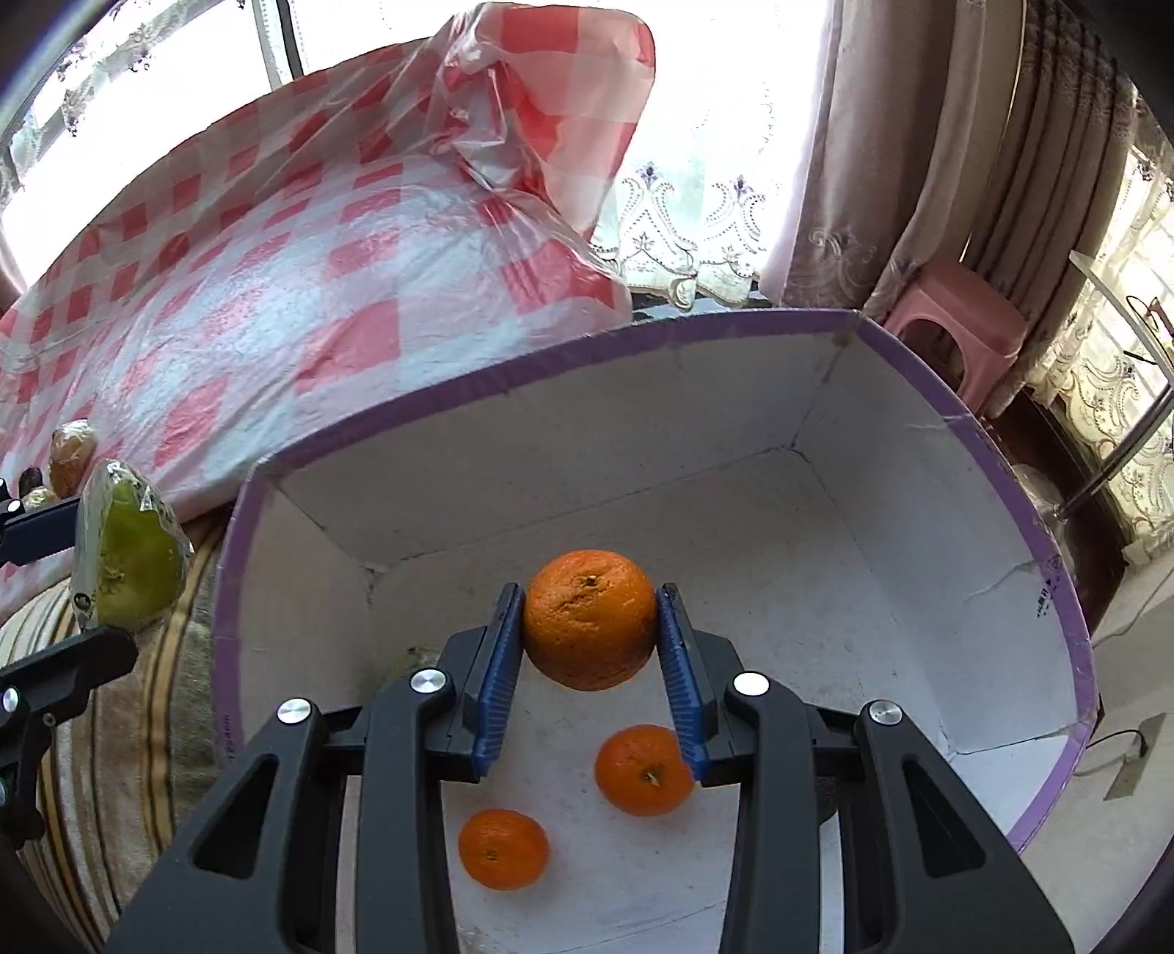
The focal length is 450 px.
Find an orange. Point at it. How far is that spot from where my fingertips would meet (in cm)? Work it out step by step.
Where the fingertips would meet: at (593, 611), depth ~ 12.9 cm
Orange: at (588, 617), depth ~ 10.2 cm
Ahead = object depth - fingertip depth = 10.2 - 12.9 = -2.7 cm
Right of the fingertips ~ -0.1 cm
Down from the fingertips ~ -0.6 cm
Distance = sqrt(ahead**2 + right**2 + down**2) = sqrt((-2.7)**2 + (-0.1)**2 + (-0.6)**2) = 2.8 cm
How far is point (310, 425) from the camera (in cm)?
16.6
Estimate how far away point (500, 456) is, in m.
0.207
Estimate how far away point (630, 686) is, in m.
0.211
